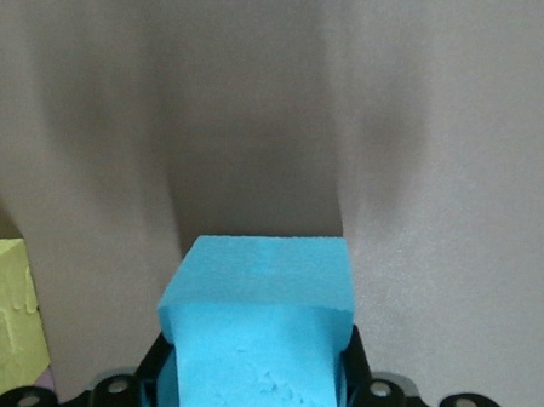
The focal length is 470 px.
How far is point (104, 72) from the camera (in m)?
0.177
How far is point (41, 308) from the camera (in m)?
0.210
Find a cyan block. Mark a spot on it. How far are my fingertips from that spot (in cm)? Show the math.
Where the fingertips would meet: at (261, 363), depth ≈ 16.4 cm
Cyan block: at (256, 310), depth ≈ 13.2 cm
Ahead = object depth - fingertip depth = 13.2 - 16.4 = -3.2 cm
Right of the fingertips ≈ 0.1 cm
Down from the fingertips ≈ -2.7 cm
Total distance = sqrt(ahead^2 + right^2 + down^2) = sqrt((-3.2)^2 + 0.1^2 + (-2.7)^2) = 4.2 cm
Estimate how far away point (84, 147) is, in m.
0.186
